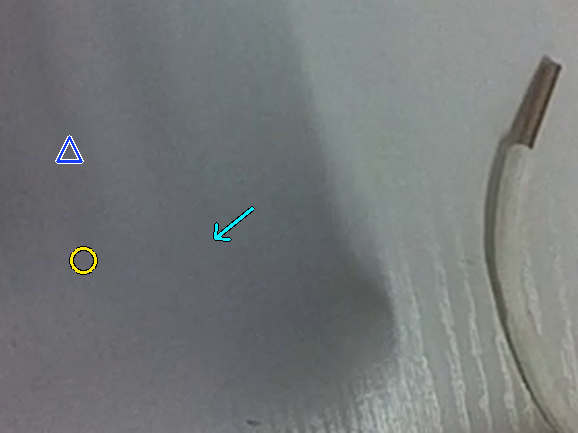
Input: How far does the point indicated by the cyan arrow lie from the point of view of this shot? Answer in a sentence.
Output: That's 12.1 centimeters.
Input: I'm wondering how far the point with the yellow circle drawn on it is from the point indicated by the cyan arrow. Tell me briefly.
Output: Straight line: 2.3 centimeters.
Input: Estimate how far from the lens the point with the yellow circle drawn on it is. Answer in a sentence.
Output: The depth is 11.7 centimeters.
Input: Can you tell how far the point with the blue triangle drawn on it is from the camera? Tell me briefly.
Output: Maybe 11.4 centimeters.
